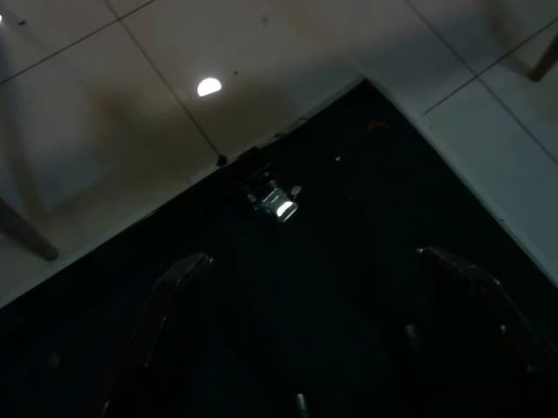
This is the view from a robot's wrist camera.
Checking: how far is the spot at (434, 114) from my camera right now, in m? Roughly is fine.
0.87 m

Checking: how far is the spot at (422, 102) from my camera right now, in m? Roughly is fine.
0.87 m

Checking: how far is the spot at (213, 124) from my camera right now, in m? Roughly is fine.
0.85 m

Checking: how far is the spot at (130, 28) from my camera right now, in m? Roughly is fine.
0.87 m

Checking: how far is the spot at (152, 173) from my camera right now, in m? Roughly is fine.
0.82 m

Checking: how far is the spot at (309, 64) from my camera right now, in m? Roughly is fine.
0.90 m

